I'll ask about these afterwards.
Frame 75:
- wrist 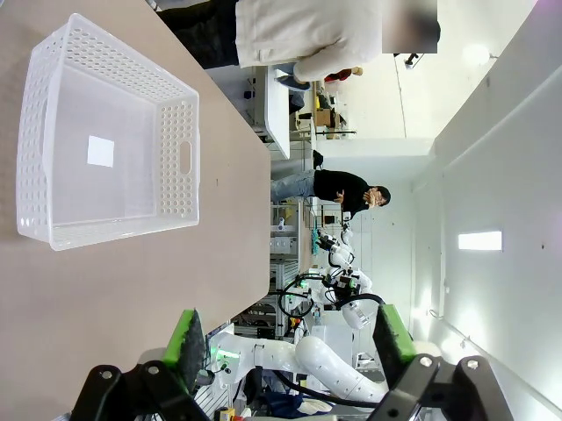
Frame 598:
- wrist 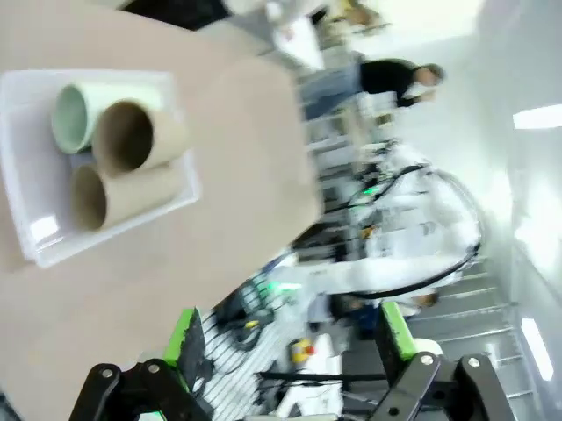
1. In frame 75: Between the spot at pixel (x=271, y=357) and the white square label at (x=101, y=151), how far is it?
I get 88.2 centimetres.
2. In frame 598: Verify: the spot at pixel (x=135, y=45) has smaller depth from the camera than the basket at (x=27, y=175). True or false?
False.
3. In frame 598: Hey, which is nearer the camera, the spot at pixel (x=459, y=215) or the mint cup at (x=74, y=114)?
It looks like the mint cup at (x=74, y=114) is nearer.
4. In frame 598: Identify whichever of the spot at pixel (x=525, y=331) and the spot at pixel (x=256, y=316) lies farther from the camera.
The spot at pixel (x=525, y=331) is further away.
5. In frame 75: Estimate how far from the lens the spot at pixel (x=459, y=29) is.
Looks like 246.7 centimetres.
